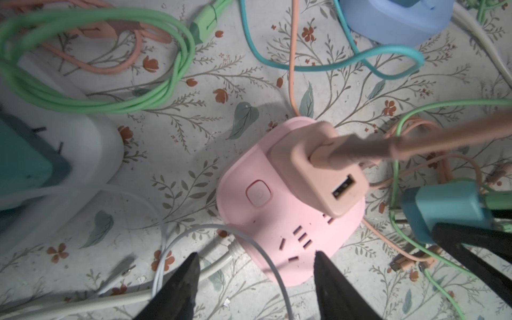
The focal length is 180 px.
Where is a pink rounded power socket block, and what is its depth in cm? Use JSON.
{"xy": [260, 207], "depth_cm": 12.4}
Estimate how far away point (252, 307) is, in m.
0.154
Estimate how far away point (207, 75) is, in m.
0.146
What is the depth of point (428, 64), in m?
0.193
